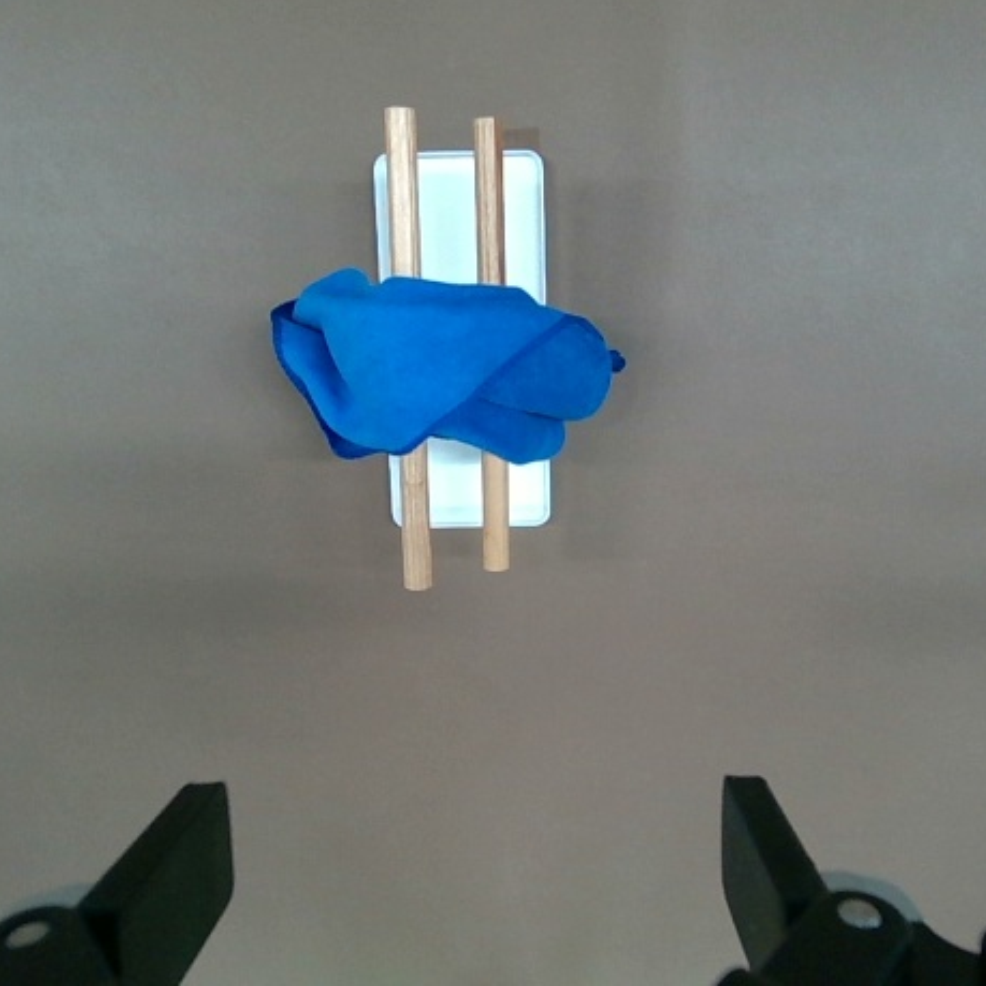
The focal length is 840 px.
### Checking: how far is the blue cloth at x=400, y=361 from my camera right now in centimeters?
40.2 centimeters

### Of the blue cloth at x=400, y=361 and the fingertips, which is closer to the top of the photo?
the blue cloth at x=400, y=361

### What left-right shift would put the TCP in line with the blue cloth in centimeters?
5.4 centimeters left

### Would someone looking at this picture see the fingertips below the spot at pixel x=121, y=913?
no

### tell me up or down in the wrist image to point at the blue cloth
up

